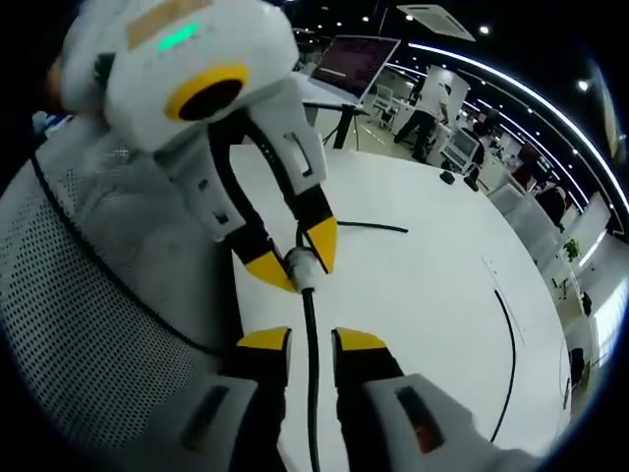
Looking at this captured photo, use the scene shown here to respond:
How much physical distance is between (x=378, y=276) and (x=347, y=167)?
321 mm

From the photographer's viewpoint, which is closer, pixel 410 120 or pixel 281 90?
pixel 281 90

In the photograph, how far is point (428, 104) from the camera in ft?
8.623

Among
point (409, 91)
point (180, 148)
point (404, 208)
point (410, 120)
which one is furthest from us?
point (409, 91)

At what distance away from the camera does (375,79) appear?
15.97 inches

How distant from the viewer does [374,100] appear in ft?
12.308

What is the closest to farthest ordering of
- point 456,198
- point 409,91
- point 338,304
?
point 338,304 → point 456,198 → point 409,91

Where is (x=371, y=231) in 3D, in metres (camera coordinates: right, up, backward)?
(0.101, 0.013, -0.368)

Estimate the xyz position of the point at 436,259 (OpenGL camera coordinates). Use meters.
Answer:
(0.244, -0.041, -0.366)

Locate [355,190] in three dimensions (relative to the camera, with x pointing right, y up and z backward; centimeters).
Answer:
(8.9, 10.7, -44.7)

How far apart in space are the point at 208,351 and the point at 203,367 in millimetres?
20

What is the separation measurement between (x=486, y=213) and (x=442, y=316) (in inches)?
26.14

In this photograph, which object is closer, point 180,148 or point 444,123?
point 180,148

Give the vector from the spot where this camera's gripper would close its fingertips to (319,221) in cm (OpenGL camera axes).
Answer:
(-0.1, 7.2, 0.0)

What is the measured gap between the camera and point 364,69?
0.425m

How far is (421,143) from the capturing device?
3022 millimetres

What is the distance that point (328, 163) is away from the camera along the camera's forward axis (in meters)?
0.501

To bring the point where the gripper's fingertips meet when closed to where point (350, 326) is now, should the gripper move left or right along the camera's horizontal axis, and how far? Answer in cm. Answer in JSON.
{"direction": "right", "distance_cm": 4.0}

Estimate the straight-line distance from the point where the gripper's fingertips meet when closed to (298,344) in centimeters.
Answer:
10.6

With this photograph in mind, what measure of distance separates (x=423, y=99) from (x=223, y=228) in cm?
404.5

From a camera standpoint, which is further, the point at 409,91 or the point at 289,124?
the point at 409,91

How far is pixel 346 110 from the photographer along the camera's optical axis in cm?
46.5

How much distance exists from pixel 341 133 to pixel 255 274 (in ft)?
2.311

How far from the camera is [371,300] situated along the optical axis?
27.4 centimetres

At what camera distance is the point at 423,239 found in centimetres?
39.6

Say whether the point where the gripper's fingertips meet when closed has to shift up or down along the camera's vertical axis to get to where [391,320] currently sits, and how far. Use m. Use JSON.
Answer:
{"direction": "down", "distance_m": 0.051}

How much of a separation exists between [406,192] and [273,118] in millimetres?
503
